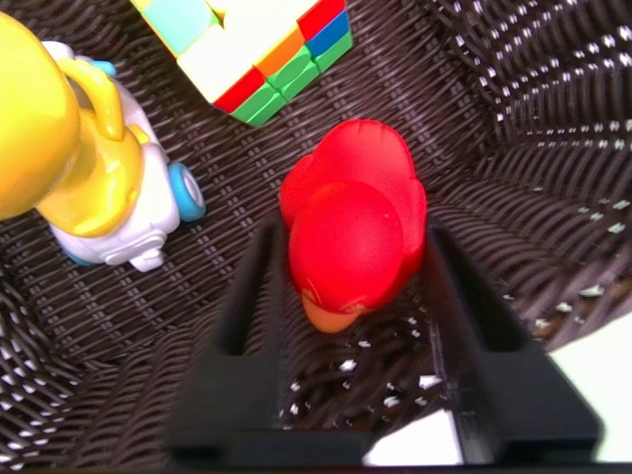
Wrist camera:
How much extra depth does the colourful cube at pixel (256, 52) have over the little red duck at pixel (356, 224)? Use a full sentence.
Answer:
Relative to the little red duck at pixel (356, 224), the colourful cube at pixel (256, 52) is further back by 0.033 m.
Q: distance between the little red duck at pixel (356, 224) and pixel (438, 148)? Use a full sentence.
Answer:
The distance from the little red duck at pixel (356, 224) to pixel (438, 148) is 0.109 m.
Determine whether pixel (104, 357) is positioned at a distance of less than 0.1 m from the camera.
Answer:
No
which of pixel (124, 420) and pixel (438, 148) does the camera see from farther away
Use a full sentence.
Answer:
In terms of distance to the camera, between pixel (124, 420) and pixel (438, 148) the larger belongs to pixel (438, 148).
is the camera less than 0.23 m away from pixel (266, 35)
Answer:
Yes
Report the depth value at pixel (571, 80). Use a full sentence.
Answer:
Looking through the camera, pixel (571, 80) is about 0.141 m away.
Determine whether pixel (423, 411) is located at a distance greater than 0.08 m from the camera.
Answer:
Yes
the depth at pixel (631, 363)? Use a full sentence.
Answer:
From the lens, pixel (631, 363) is about 0.192 m away.
